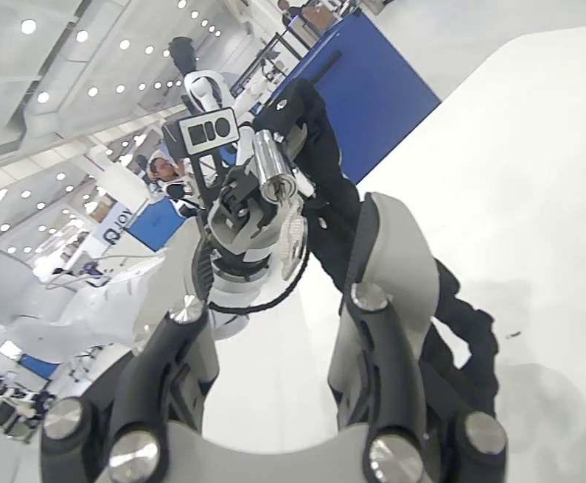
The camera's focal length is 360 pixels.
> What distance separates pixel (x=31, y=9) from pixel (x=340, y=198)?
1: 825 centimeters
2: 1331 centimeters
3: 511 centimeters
3: 511 centimeters
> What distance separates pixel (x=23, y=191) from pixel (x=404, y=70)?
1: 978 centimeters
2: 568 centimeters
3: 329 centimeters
2: 568 centimeters
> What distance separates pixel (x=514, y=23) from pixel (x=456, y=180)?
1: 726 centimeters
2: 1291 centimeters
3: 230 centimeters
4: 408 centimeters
3: 230 centimeters
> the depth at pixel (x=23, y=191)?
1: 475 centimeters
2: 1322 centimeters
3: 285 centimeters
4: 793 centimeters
1: 475 centimeters
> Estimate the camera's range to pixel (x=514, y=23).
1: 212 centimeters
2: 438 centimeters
1: 212 centimeters
